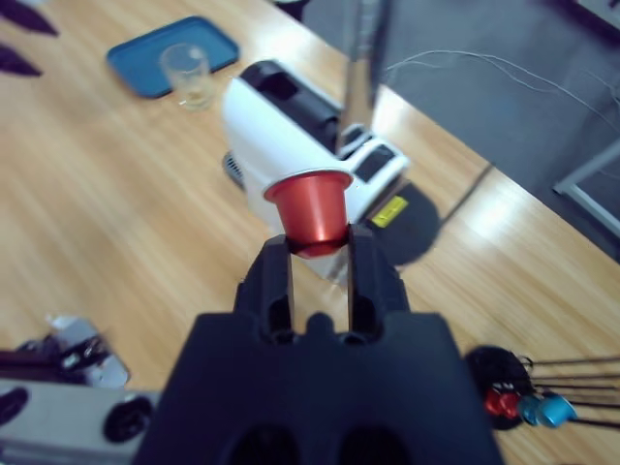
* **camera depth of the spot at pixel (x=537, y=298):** 47.3 cm
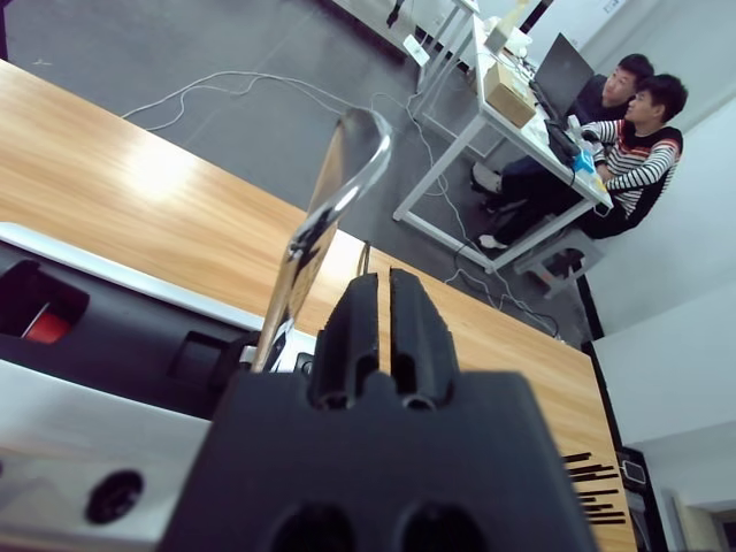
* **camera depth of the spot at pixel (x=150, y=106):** 142.5 cm
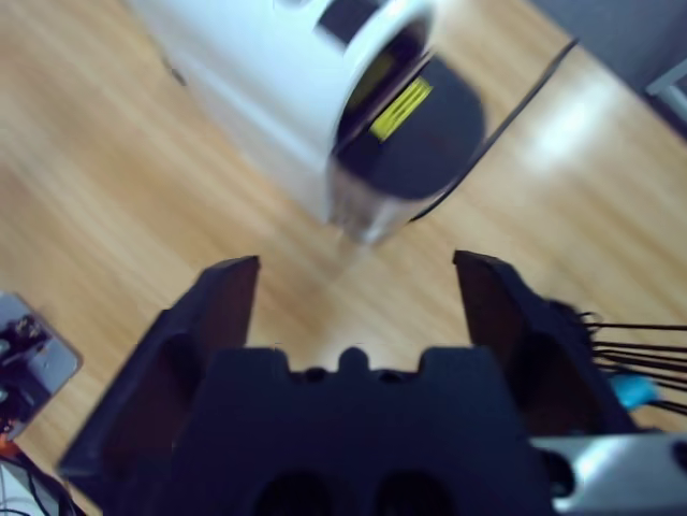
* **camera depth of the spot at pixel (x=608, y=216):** 39.1 cm
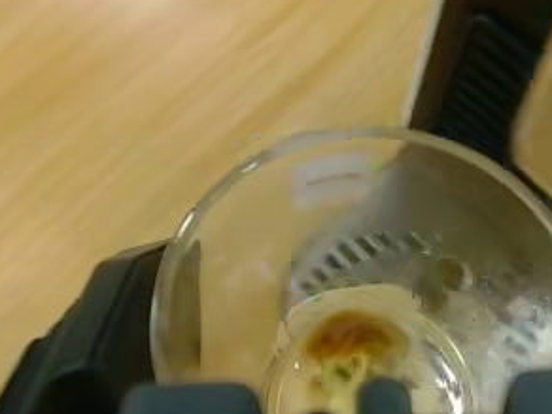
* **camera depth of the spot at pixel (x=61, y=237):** 22.0 cm
